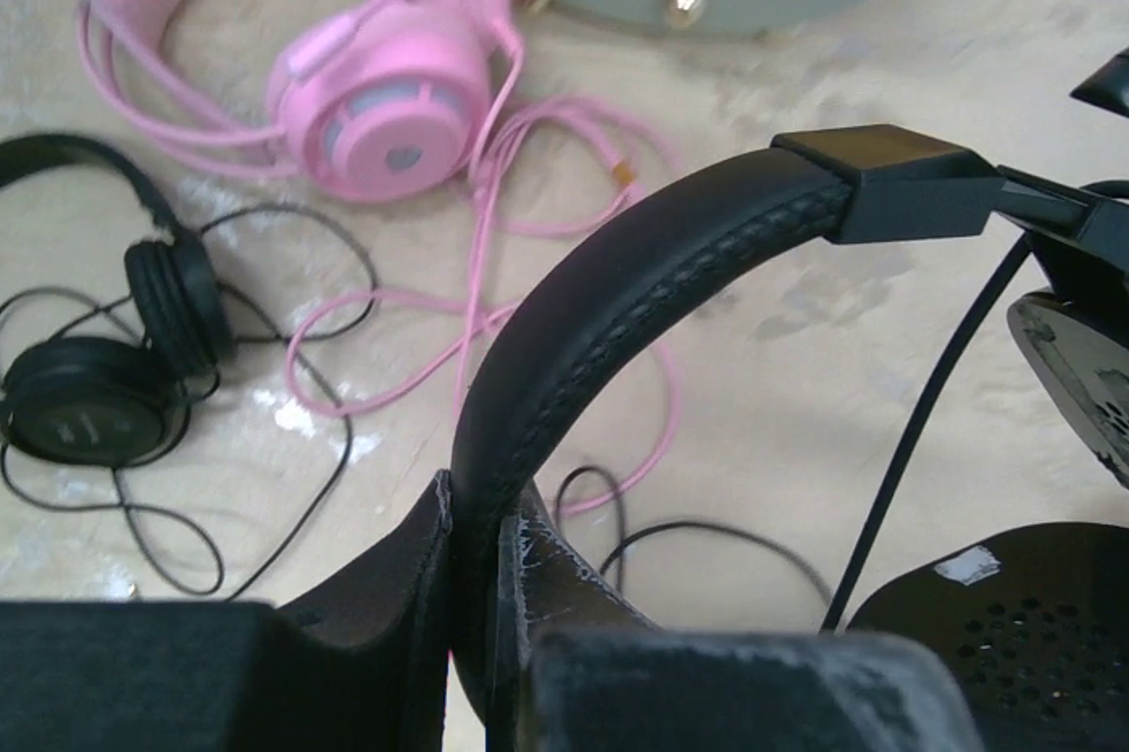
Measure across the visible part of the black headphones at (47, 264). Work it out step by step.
Actual size: about 15.4 cm
Edges: (3, 443), (79, 136)
Apparent size = sqrt((79 - 3)^2 + (443 - 136)^2) = 316 px
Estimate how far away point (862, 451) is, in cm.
40.1
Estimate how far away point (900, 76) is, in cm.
43.5
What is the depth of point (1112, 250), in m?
0.115
